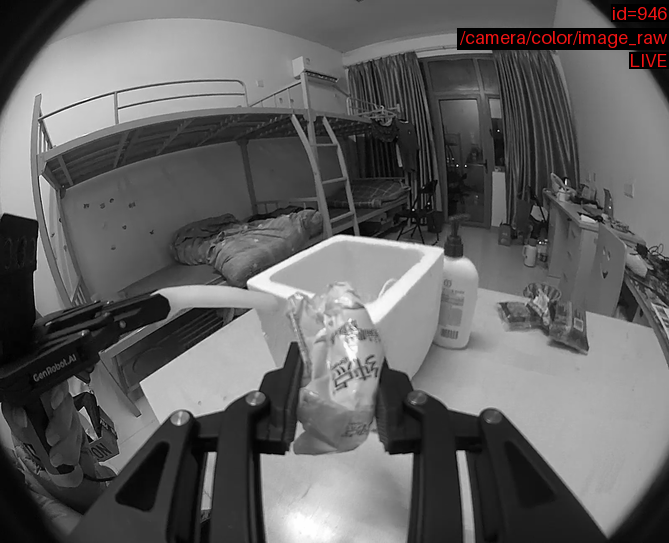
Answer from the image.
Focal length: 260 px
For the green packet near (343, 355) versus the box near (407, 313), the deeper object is the box.
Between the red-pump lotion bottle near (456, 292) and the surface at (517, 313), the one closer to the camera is the red-pump lotion bottle near (456, 292).
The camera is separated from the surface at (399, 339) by 9 in.
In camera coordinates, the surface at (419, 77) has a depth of 102 in.
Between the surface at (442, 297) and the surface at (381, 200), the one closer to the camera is the surface at (442, 297).
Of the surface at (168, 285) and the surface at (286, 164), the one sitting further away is the surface at (286, 164).
